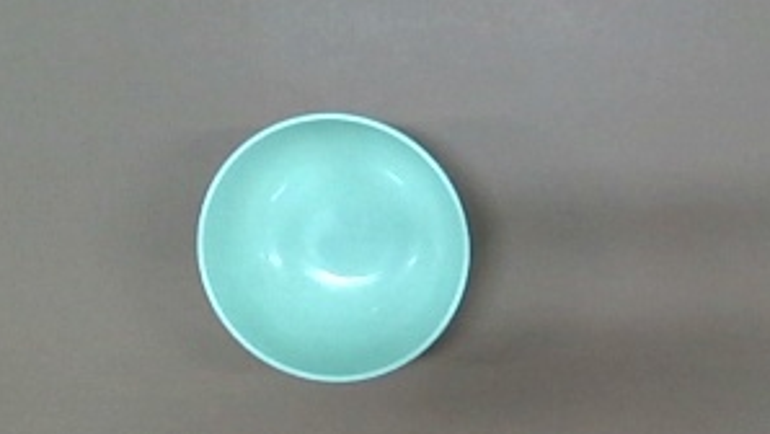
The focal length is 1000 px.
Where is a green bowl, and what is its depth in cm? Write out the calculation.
Pixel: (334, 233)
Endpoints: (197, 248), (468, 248)
Apparent size = 468 − 197 = 271 px
True size ≈ 13.7 cm
Distance = focal length × true size / apparent size = 1000 × 13.7 / 271 = 50.6 cm
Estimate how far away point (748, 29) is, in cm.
52.1
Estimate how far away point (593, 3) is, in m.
0.523
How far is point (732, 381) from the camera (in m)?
0.546
